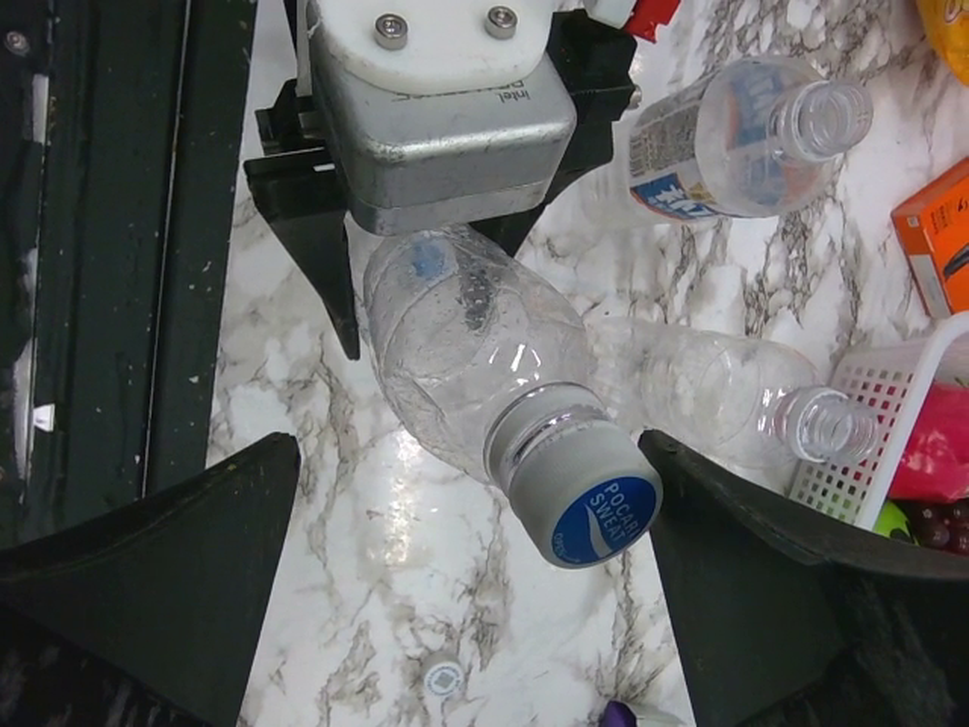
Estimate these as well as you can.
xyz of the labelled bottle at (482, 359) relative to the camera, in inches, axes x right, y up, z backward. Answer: (-0.1, 0.1, -5.8)
